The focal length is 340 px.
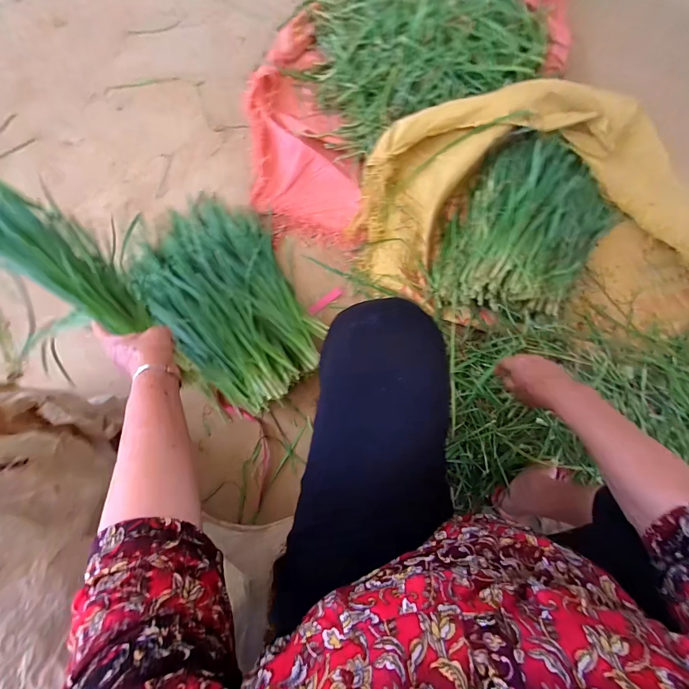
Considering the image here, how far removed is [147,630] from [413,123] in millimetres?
928

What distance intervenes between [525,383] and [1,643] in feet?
2.117

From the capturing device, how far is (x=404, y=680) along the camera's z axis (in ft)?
0.640

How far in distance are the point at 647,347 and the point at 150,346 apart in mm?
1048

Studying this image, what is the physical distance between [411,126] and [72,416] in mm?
892

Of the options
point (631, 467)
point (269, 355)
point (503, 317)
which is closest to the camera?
point (631, 467)

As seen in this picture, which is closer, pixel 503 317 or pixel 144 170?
pixel 503 317

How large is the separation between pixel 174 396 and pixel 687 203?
115.5 centimetres

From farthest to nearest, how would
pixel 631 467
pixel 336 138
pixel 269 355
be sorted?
1. pixel 336 138
2. pixel 269 355
3. pixel 631 467

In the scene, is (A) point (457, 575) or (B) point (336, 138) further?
(B) point (336, 138)

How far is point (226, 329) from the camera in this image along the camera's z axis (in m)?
0.673

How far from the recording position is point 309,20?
0.884m

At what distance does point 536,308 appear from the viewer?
71.7cm

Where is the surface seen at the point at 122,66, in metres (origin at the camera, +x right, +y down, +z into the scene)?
(-0.565, -0.706, 0.852)

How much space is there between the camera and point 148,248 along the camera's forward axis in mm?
780

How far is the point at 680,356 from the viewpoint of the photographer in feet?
2.647

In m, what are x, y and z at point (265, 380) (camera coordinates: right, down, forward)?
(-0.154, 0.070, 0.656)

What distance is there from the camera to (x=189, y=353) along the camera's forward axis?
0.726m

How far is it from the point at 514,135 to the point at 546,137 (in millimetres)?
77

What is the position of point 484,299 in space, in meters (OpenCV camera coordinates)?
(0.296, -0.096, 0.708)

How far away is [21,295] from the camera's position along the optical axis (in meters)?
0.759

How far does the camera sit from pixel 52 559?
15.12 inches

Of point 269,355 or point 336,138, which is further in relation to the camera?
point 336,138
